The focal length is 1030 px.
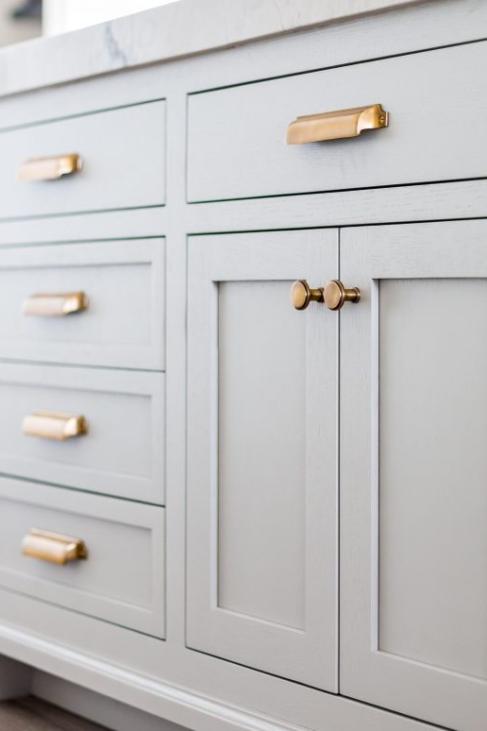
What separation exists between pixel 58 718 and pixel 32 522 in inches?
11.1

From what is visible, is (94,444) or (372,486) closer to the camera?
(372,486)

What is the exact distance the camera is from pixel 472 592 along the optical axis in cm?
93

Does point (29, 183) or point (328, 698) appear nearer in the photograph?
point (328, 698)

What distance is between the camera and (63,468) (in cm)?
139

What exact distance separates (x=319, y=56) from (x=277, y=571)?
543 mm

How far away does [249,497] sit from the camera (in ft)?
3.74

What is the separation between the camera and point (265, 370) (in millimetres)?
1116

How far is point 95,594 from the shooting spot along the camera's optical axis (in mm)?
1351

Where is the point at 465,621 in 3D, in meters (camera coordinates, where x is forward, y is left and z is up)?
(0.93, -0.20, -0.23)

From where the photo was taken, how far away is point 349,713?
1.03 meters

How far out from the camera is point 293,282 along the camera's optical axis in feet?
3.55

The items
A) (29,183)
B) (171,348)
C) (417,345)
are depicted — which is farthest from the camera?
(29,183)

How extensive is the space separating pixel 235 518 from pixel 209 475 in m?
0.06

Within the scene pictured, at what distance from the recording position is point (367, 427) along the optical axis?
1000 millimetres

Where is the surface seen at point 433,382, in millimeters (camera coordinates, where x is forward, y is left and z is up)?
(949, -177, -15)

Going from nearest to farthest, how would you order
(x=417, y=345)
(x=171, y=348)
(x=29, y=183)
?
(x=417, y=345) < (x=171, y=348) < (x=29, y=183)

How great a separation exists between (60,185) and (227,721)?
719 millimetres

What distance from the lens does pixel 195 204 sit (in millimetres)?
1191

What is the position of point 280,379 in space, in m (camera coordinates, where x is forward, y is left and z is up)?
(1.10, -0.04, -0.01)

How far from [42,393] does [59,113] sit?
15.1 inches

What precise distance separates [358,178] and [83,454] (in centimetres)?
57

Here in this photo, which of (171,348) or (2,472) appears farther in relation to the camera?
(2,472)
